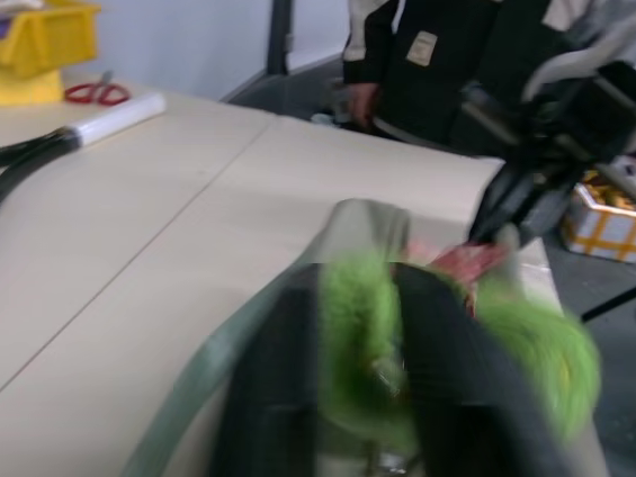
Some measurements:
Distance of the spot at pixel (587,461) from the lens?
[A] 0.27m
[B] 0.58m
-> A
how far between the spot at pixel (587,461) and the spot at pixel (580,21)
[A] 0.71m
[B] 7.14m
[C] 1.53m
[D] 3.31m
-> A
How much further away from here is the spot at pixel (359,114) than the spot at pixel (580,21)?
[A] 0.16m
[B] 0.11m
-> A
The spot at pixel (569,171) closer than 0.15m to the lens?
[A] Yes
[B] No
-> B
